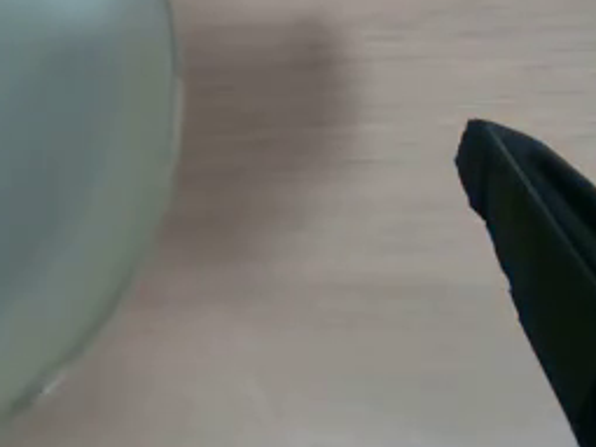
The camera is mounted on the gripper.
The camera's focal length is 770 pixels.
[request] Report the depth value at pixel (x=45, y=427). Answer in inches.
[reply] 6.7 inches or so.
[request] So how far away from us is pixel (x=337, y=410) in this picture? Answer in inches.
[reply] About 7.1 inches.
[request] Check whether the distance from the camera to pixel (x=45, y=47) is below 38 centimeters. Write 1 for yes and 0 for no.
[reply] 1
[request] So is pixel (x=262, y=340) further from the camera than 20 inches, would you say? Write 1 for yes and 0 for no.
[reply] 0
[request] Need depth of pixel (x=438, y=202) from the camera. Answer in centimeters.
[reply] 18.6 centimeters, roughly.
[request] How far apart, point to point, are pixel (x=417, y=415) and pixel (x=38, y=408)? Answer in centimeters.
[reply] It comes to 8.4 centimeters.
